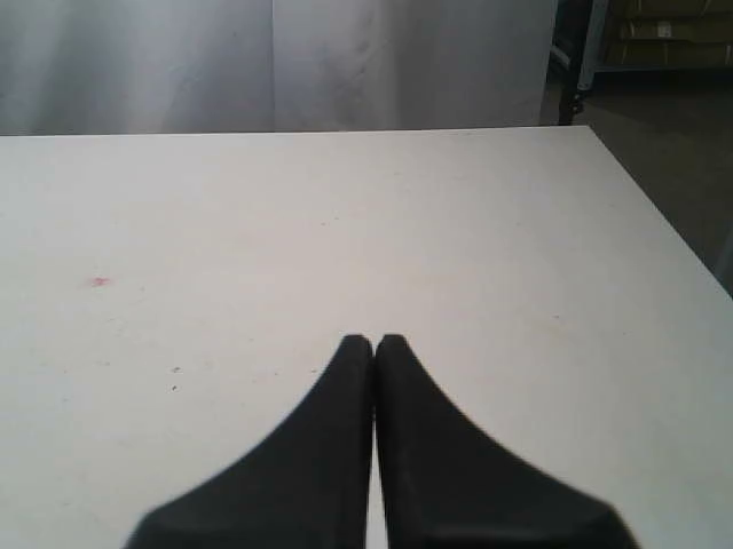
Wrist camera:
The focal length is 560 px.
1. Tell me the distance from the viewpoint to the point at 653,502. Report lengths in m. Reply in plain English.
The point at 653,502 lies at roughly 0.29 m from the camera.
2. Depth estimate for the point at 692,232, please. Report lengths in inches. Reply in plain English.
Measured from the camera, the point at 692,232 is 64 in away.
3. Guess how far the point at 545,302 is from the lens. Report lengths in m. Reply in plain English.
From where the picture was taken, the point at 545,302 is about 0.41 m away.
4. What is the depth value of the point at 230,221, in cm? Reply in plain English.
Seen from the camera, the point at 230,221 lies at a depth of 51 cm.
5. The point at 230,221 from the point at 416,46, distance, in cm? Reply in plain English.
distance from the point at 230,221 to the point at 416,46 is roughly 42 cm
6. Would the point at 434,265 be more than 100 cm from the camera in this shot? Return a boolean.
False
